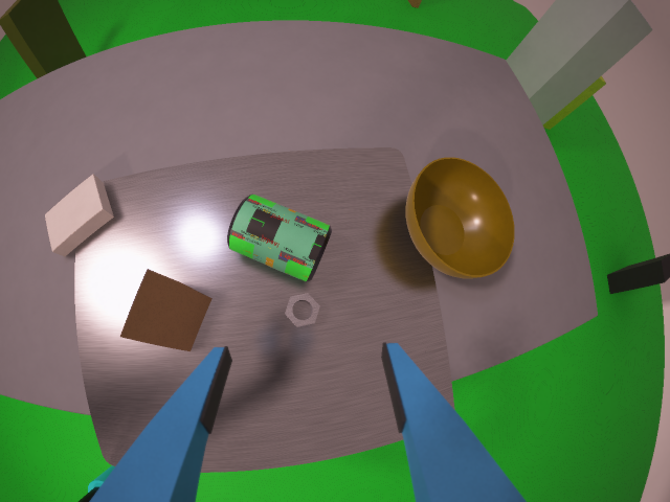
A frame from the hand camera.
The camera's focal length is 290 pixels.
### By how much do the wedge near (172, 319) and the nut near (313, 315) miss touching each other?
roughly 10 centimeters

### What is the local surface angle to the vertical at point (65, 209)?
roughly 90 degrees

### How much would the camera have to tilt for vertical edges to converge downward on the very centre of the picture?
roughly 17 degrees

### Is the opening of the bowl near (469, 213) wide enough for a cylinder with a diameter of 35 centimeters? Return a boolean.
false

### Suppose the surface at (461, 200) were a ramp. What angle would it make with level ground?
roughly 41 degrees

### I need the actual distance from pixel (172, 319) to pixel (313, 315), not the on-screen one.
roughly 17 centimeters

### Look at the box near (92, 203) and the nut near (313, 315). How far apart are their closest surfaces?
roughly 30 centimeters

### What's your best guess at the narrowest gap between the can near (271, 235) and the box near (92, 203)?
roughly 21 centimeters

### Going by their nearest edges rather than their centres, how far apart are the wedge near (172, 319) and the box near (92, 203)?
roughly 16 centimeters

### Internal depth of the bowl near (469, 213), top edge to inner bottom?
roughly 7 centimeters

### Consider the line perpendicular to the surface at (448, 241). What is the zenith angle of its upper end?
roughly 0 degrees

